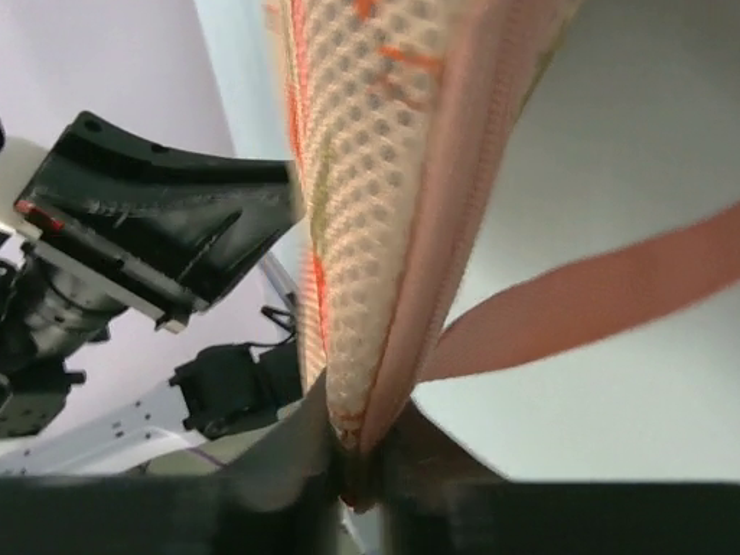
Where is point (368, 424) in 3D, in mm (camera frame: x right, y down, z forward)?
(0, 25, 96)

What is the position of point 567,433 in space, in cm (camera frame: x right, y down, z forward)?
(8.6, 6.8, 24.4)

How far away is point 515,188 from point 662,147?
0.231 ft

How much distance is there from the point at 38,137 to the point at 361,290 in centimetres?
70.0

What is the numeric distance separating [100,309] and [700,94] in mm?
296

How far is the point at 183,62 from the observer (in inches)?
26.93

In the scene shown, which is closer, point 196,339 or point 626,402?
point 626,402

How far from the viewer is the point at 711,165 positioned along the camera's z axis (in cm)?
14.3

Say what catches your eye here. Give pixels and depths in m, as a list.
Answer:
- peach loop strap [619,284]: 0.167 m

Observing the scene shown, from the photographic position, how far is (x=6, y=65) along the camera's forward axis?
2.003ft

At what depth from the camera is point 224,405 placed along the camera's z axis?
54.7 cm

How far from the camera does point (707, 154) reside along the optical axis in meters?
0.14

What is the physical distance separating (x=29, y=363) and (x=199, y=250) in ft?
0.47

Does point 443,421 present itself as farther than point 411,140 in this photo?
Yes

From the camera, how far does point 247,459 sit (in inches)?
3.25

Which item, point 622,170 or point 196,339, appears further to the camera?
point 196,339

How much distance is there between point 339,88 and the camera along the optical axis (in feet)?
0.26

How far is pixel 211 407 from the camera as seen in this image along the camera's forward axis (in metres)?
0.55
